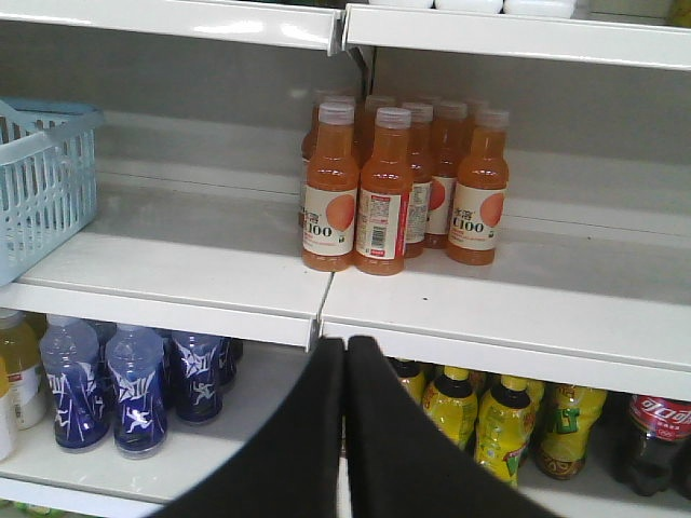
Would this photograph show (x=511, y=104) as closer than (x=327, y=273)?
No

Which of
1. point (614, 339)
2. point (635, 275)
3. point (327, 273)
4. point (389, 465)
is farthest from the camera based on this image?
point (635, 275)

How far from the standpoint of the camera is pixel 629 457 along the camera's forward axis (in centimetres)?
74.3

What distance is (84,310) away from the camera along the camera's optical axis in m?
0.582

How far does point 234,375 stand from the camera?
2.966 feet

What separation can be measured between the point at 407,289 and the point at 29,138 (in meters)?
0.430

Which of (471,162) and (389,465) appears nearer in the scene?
(389,465)

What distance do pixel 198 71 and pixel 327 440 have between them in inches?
32.82

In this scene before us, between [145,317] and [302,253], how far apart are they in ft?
0.654

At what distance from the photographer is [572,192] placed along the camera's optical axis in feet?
2.667

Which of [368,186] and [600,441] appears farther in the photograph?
[600,441]

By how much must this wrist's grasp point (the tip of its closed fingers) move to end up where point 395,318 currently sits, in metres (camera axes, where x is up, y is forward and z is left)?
(-0.050, 0.445, -0.055)

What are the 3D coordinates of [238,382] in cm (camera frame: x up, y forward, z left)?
(-23.7, 91.1, 17.9)

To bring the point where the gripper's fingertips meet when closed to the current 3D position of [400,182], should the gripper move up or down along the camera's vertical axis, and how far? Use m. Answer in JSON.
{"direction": "up", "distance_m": 0.099}

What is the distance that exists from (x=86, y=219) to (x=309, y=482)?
73.8 centimetres

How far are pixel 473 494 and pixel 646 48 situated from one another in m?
0.445

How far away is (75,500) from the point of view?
2.292ft

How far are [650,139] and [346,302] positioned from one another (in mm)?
518

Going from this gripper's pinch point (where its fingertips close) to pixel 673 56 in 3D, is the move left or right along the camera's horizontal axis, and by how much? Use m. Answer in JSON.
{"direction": "right", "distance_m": 0.251}

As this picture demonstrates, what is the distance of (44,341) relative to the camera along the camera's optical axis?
70.1cm

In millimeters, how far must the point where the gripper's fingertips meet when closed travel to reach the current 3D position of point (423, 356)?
447

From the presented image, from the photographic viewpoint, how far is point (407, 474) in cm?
6.7

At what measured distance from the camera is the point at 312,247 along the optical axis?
65.2 cm

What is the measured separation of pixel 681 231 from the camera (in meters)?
0.806

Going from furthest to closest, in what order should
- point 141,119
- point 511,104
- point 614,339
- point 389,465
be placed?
1. point 141,119
2. point 511,104
3. point 614,339
4. point 389,465

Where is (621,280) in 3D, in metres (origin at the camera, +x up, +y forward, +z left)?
(-0.048, 0.692, -0.358)

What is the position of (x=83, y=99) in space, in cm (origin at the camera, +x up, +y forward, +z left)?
(23.1, 86.5, 41.7)
